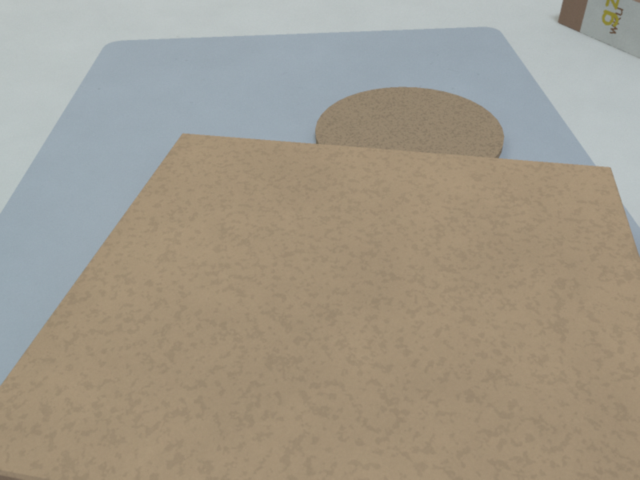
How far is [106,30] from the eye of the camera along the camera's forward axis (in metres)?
0.403

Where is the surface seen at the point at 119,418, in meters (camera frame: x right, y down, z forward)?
(-0.049, 0.043, 0.145)

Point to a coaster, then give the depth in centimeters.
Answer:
(411, 123), 28.6 centimeters

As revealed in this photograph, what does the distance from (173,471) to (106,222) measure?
0.132m

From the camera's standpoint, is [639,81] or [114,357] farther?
[639,81]

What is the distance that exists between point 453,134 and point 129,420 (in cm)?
19.6

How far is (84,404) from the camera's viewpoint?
148mm

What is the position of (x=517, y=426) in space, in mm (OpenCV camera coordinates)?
(47, 44, 140)

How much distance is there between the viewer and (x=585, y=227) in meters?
0.196

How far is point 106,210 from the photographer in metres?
0.245

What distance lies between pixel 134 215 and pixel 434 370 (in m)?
0.117

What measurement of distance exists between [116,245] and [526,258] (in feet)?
0.431

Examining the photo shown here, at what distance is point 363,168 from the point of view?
0.226 metres

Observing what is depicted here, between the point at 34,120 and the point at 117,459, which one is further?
the point at 34,120

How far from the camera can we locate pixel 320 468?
0.438 feet

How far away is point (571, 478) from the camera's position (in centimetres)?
13.0

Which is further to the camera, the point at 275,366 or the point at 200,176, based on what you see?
the point at 200,176

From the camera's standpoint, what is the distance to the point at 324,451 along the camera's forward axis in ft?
0.448
